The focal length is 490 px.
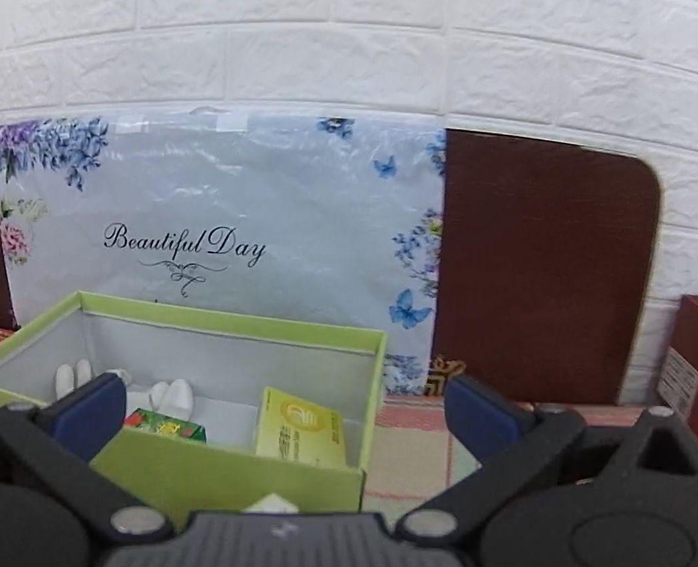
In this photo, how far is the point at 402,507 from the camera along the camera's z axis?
324mm

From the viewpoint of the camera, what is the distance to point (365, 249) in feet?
1.429

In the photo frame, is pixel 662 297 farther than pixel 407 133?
Yes

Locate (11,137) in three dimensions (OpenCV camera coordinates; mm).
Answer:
(-374, -162, 446)

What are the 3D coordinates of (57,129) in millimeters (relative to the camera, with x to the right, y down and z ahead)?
(-301, -159, 437)

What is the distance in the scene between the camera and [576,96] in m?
0.394

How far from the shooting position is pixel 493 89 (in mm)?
403

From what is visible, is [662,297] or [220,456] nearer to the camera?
[220,456]

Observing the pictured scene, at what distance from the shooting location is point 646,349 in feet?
1.500

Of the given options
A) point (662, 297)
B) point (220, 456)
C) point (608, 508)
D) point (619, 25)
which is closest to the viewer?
point (608, 508)

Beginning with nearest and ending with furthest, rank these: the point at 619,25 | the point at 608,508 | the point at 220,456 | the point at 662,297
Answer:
the point at 608,508 < the point at 220,456 < the point at 619,25 < the point at 662,297

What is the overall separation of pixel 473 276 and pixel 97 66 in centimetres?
42.7

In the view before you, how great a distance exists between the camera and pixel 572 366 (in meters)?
0.445

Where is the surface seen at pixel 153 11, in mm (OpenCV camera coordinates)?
(-185, -267, 410)

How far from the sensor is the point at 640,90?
0.382m

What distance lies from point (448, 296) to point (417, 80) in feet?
0.630

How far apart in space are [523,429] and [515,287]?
0.357 meters

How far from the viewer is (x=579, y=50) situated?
0.380 m

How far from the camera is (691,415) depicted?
0.373 meters

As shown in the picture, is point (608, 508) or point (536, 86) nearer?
point (608, 508)

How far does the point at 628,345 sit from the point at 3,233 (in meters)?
0.686

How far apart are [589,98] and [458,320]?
0.237 meters

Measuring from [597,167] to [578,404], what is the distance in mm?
227
